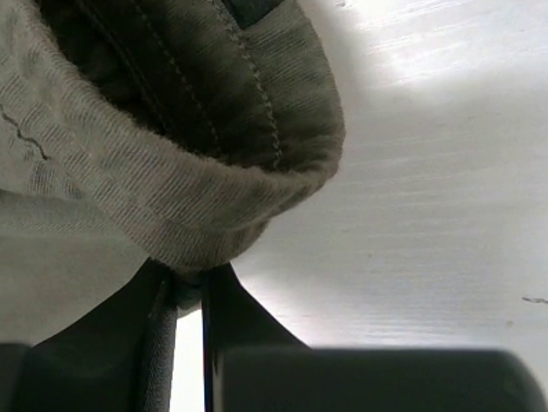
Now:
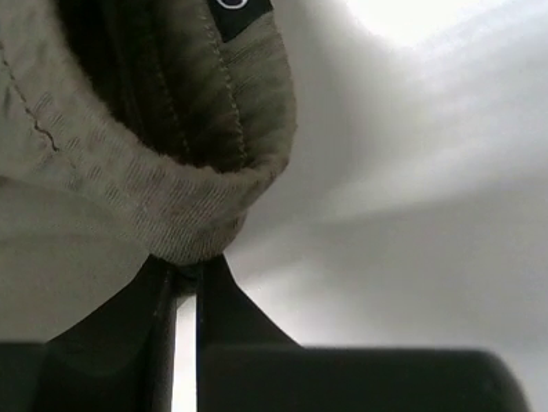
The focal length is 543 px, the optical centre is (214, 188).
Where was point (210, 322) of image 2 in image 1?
on the gripper
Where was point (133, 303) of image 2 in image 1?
on the gripper
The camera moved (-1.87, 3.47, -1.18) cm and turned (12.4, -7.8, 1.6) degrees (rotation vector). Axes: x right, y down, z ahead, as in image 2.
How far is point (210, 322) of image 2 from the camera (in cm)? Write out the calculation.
In image 1: it moves with the camera, so can't triangulate
Estimated depth: about 8.7 cm
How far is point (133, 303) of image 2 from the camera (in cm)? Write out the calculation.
In image 1: it moves with the camera, so can't triangulate
Estimated depth: about 9.6 cm
